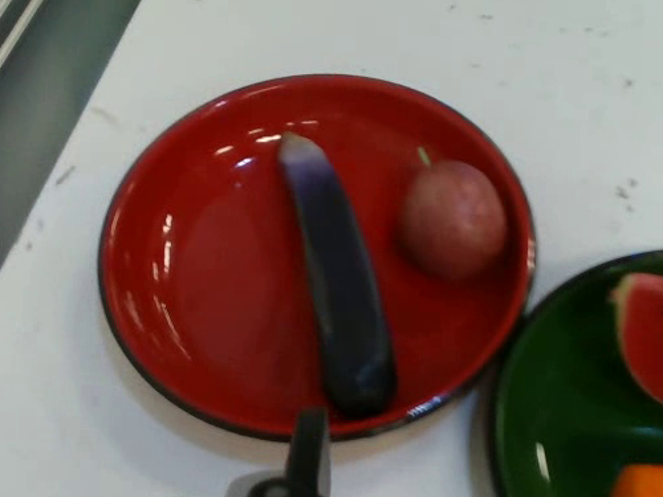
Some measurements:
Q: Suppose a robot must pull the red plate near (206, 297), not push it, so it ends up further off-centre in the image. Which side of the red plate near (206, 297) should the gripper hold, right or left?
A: Left.
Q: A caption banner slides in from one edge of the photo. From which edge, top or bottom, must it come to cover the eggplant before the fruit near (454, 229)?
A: Bottom.
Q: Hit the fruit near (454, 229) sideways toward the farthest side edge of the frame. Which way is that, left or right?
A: Left.
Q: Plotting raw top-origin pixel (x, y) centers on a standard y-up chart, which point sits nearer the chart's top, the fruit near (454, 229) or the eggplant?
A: The eggplant.
